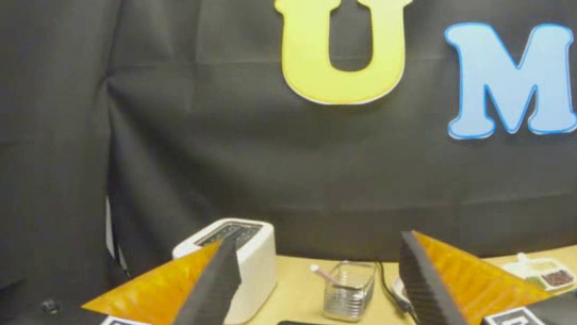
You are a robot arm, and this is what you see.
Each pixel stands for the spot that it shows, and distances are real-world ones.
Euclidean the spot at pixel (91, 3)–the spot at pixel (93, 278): 35.4 inches.
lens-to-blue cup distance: Not in the image.
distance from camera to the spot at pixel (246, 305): 23.3 inches.
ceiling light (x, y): Can't see any ceiling light.
